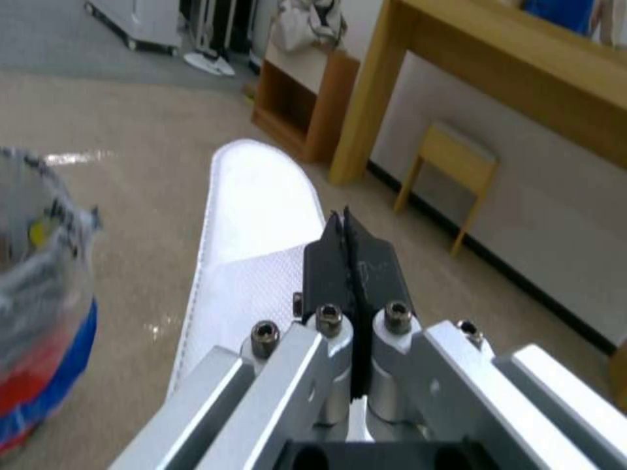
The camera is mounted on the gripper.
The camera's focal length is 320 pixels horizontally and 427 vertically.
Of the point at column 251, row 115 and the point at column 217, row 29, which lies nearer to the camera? point at column 251, row 115
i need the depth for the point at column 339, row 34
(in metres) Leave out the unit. 1.53
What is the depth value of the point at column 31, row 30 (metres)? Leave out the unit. 1.56
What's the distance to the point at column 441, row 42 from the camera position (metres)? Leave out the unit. 1.51
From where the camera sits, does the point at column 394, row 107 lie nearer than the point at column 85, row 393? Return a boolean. False
